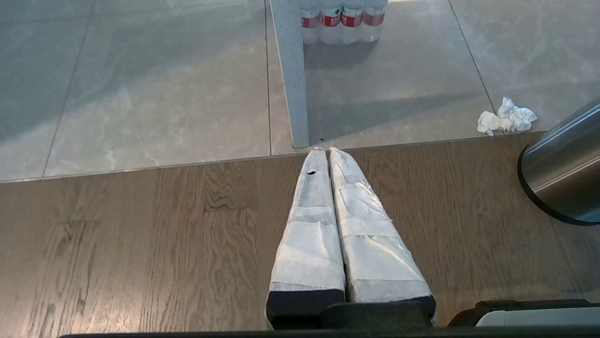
Q1. How far is the spot at pixel <426, 211> from where the picture was taken?
A1. Approximately 73.3 cm

Q2. How far is the spot at pixel <177, 274> from where the picture was taken?
A2. Approximately 69.9 cm

Q3. How far is the spot at pixel <453, 24> from where the picture was taken?
A3. Approximately 97.3 cm

Q4. How far is the spot at pixel <428, 104> from where the picture was taken?
A4. Approximately 85.3 cm

